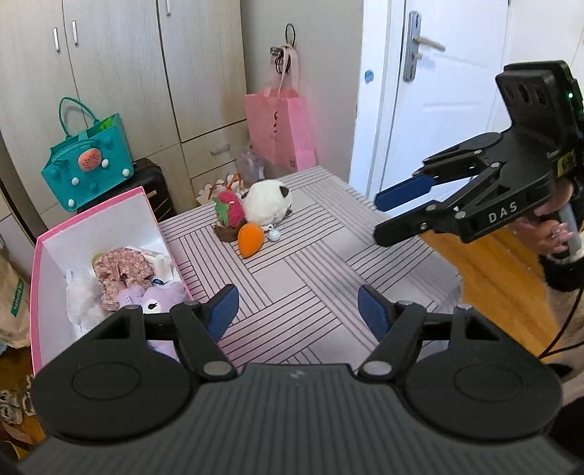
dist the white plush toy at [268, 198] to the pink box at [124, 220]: 24 centimetres.
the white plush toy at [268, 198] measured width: 8 centimetres.
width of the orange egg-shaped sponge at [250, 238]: 4 centimetres.
